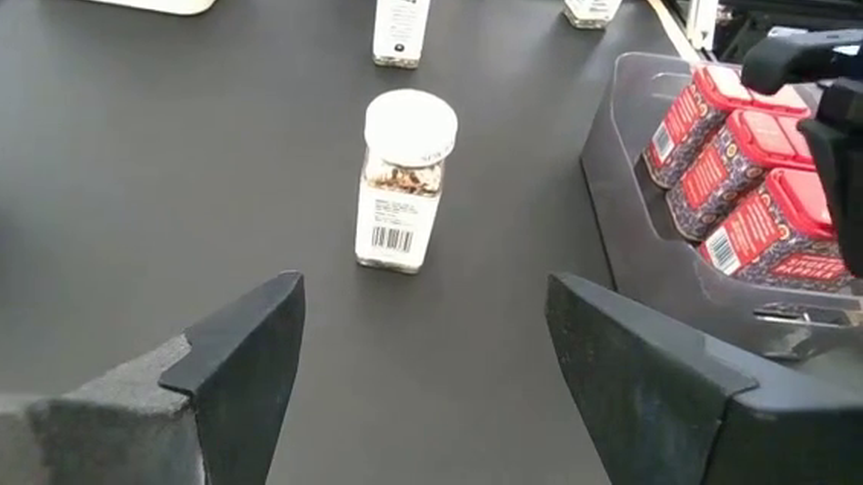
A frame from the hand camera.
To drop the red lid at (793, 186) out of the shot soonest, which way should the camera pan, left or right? left
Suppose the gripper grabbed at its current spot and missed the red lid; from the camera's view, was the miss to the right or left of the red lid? left
